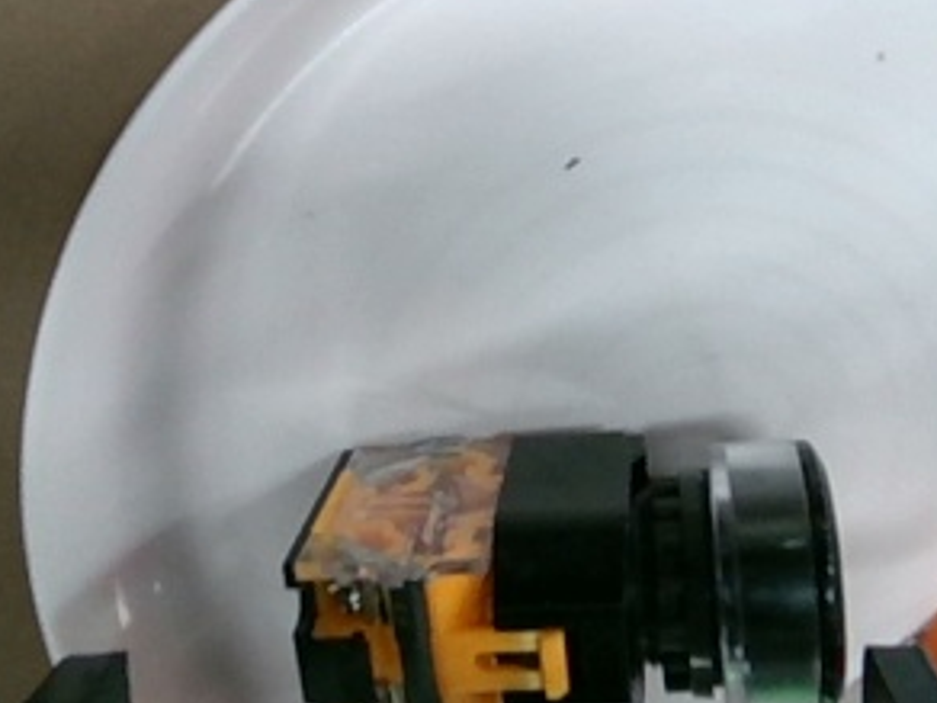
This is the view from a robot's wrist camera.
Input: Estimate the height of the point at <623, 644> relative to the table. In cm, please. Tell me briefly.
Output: It's 3.9 cm up.
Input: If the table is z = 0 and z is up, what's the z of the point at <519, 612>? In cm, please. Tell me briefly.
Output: Its height is 3.7 cm.
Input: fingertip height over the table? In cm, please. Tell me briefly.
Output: The drop is 2.3 cm.
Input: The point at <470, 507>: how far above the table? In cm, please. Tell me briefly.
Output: Its height is 2.2 cm.
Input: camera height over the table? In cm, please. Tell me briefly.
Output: The camera is at 16.9 cm.
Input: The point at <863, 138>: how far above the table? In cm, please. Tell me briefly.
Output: It's 0.0 cm up.
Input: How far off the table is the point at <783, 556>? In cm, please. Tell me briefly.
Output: It's 3.8 cm up.
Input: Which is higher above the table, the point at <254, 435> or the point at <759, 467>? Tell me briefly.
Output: It's the point at <759, 467>.
